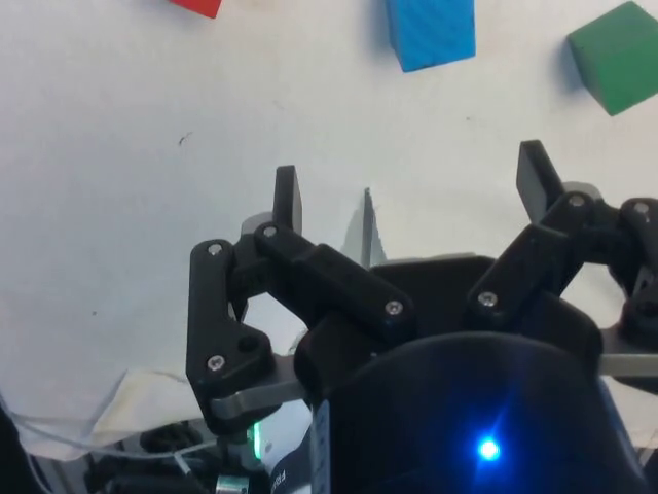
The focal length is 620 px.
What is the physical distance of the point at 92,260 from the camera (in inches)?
22.13

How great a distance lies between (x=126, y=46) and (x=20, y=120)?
10.4cm

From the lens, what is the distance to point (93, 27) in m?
0.430

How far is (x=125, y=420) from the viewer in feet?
2.302

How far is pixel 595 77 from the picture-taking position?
1.457 feet

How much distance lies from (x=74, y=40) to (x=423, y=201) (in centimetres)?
29.9

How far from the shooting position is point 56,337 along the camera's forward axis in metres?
0.620

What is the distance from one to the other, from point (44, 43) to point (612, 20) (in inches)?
15.62

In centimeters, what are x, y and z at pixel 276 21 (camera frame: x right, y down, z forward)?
(-3.8, -16.5, 43.8)

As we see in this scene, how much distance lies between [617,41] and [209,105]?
0.963ft

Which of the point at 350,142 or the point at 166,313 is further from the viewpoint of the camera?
the point at 166,313

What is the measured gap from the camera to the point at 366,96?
18.88 inches

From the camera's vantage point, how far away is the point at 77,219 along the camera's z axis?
0.532 metres

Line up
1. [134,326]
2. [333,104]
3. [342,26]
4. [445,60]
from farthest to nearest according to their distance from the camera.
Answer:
[134,326] > [333,104] > [342,26] > [445,60]

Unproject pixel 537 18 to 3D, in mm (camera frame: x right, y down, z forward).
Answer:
(148, -172, 452)

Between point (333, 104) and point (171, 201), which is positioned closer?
point (333, 104)

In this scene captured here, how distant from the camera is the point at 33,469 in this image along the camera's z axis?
0.812 metres

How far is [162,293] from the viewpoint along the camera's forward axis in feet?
1.950

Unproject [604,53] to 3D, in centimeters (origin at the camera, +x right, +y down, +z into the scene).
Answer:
(18.8, -14.1, 43.4)

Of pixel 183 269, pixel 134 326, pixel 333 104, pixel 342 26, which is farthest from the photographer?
pixel 134 326

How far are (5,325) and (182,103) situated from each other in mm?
302

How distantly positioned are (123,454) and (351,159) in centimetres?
46.3

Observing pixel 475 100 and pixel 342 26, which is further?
pixel 475 100
